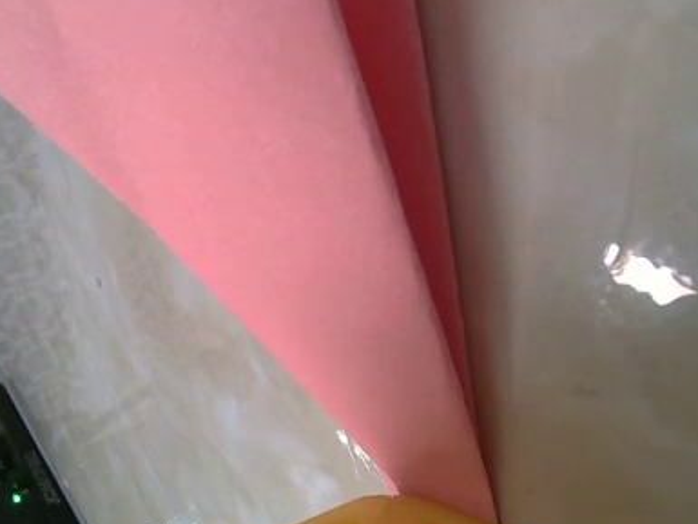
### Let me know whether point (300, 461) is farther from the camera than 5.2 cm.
Yes

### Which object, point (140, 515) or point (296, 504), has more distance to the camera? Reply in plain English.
Between point (296, 504) and point (140, 515), the one that lies farther from the camera is point (140, 515).

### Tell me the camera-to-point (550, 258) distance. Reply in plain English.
The z-distance from the camera to point (550, 258) is 6.0 cm.

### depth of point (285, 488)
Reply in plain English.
The distance from the camera to point (285, 488) is 12.7 cm.

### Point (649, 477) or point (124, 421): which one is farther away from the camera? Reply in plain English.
Comparing point (124, 421) and point (649, 477), the more distant object is point (124, 421).

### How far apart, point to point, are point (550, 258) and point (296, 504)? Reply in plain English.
distance from point (550, 258) to point (296, 504) is roughly 8.1 cm

